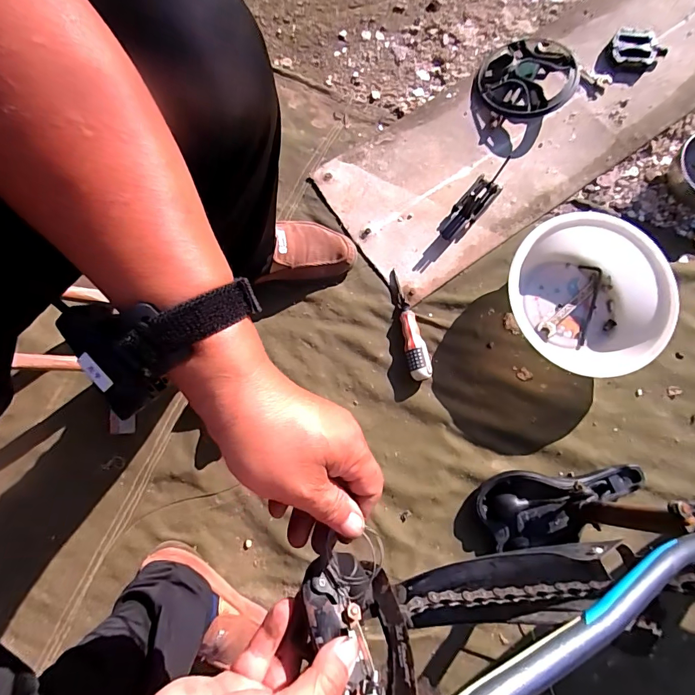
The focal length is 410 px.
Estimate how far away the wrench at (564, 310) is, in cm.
67.0
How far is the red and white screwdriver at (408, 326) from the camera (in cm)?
66.8
